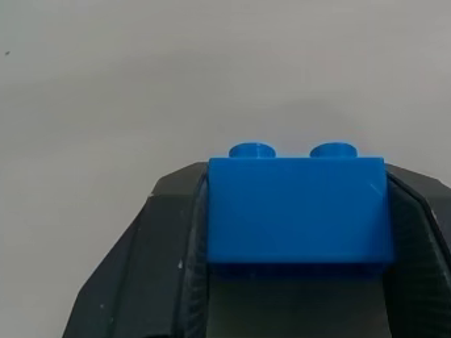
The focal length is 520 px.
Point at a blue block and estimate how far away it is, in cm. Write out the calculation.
Location: (287, 212)
Opposite edges: (301, 157), (301, 266)
Span in pixels = 266 − 157 = 109 px
Physical span ≈ 1.9 cm
Depth = focal length × physical span / span in pixels = 520 × 1.9 / 109 = 9.1 cm
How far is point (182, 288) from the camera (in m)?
0.065
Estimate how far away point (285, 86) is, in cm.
11.9
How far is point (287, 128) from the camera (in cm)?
11.1
